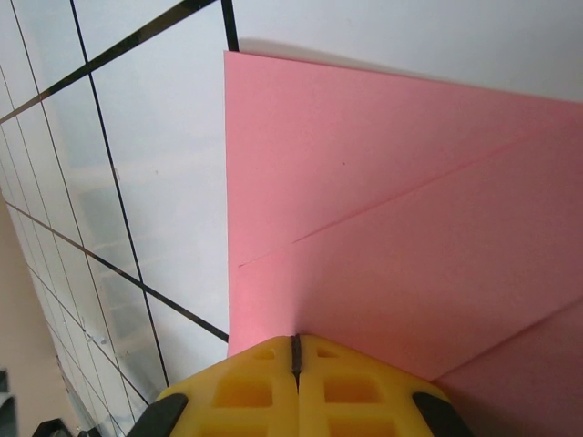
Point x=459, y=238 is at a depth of 5.7 cm.
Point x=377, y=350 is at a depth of 7.6 cm.
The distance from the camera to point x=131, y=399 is 27.5 cm.
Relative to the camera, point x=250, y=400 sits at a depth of 7.2 cm.
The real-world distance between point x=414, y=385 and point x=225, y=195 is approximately 6.6 cm.
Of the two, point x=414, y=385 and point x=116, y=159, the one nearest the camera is point x=414, y=385.
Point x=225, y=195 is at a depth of 10.1 cm.
